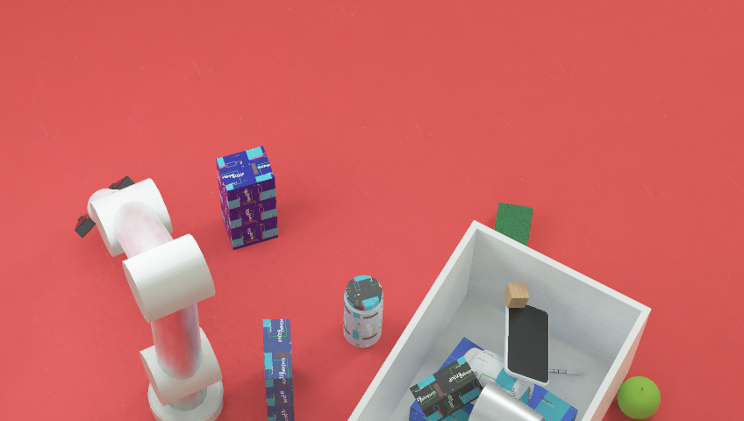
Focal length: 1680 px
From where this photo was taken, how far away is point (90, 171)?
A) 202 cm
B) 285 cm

B)

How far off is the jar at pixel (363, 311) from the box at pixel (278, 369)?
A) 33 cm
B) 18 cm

B)

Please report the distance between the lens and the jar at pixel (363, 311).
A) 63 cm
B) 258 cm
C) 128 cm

B)

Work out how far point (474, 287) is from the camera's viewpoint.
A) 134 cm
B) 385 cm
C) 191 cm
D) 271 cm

D)

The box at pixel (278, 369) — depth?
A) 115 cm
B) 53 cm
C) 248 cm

C)

